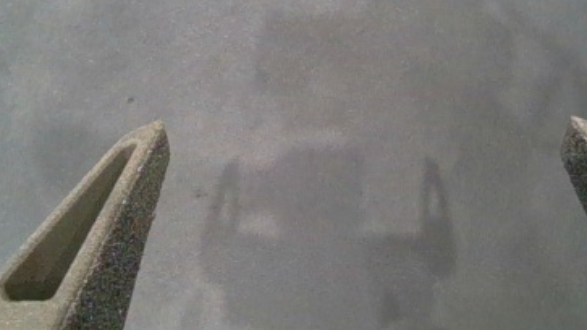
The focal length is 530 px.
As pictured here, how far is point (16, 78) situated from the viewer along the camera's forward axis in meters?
0.27

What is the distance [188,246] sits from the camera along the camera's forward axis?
0.903ft

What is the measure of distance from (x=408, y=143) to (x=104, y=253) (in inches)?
8.05

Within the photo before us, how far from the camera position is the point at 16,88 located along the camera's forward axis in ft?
0.90

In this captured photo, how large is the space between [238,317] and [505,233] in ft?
0.48

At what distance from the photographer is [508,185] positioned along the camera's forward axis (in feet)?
0.89

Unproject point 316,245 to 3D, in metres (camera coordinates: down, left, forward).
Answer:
(0.042, -0.012, 0.274)

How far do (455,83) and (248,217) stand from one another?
0.13 meters

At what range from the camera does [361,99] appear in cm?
26.9

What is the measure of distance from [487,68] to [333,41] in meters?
0.08

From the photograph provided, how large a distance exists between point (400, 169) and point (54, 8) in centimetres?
19.4

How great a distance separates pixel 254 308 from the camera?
0.28 m

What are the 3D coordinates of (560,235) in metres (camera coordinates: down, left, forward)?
(0.037, -0.142, 0.271)

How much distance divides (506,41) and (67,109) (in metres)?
0.23

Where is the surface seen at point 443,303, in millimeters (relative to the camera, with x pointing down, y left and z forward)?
(73, -80, 274)

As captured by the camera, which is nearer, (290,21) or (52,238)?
(52,238)

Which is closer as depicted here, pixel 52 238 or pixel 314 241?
pixel 52 238

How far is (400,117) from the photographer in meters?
0.27

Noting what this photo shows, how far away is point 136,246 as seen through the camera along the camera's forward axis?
0.349 feet

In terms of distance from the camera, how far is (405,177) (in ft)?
0.89
